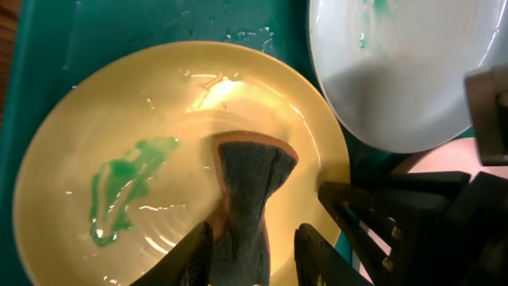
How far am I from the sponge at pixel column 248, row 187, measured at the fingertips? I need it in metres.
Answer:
~0.047 m
